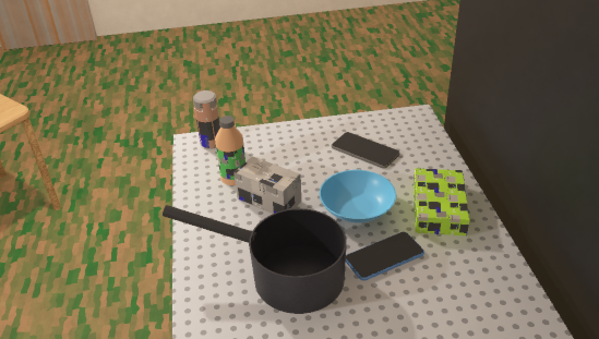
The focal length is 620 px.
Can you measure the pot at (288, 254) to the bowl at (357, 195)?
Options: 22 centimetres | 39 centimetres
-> 22 centimetres
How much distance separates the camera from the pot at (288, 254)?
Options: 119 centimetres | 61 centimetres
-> 119 centimetres
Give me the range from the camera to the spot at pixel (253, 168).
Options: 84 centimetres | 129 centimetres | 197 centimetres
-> 129 centimetres
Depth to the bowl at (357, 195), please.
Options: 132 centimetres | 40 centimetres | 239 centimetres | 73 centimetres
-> 132 centimetres
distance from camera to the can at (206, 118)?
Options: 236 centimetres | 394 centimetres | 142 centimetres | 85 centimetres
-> 142 centimetres
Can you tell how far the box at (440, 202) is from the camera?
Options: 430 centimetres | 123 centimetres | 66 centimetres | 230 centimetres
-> 123 centimetres
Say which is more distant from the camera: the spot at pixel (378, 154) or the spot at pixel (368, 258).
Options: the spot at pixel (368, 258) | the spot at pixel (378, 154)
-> the spot at pixel (378, 154)
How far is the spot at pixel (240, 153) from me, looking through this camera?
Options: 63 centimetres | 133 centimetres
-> 133 centimetres
